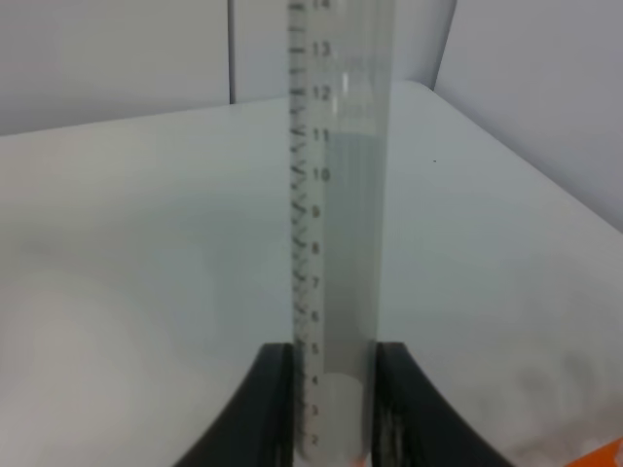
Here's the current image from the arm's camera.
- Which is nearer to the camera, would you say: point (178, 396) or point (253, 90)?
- point (178, 396)
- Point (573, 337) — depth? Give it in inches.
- roughly 17.6in
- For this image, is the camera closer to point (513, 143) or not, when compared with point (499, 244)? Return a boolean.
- false
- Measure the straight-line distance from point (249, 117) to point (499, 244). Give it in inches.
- roughly 11.9in
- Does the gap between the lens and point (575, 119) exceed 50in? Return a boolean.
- false
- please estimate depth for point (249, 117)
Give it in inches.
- roughly 25.6in
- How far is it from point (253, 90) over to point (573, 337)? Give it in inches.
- roughly 16.7in
